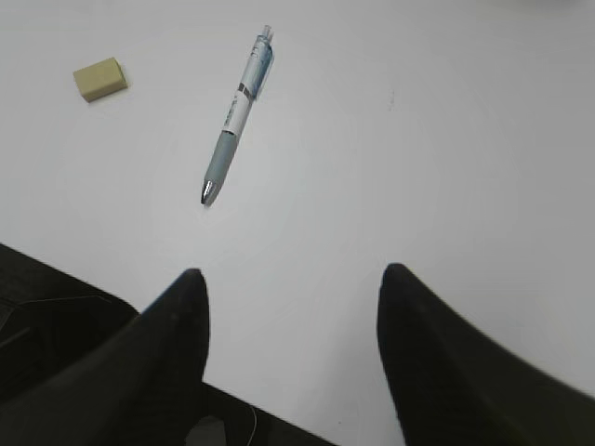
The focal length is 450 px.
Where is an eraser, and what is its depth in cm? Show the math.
Pixel: (99, 79)
Edges: (78, 88), (121, 71)
Size in the image = sqrt((121 - 78)**2 + (88 - 71)**2) = 46 px
Physical size ~ 3.3 cm
Distance = focal length * physical size / size in the image = 450 * 3.3 / 46 = 32.3 cm
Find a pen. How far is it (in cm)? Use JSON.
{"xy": [261, 56], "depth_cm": 34.0}
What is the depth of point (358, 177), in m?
0.324
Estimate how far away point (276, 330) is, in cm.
29.7
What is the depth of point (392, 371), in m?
0.110
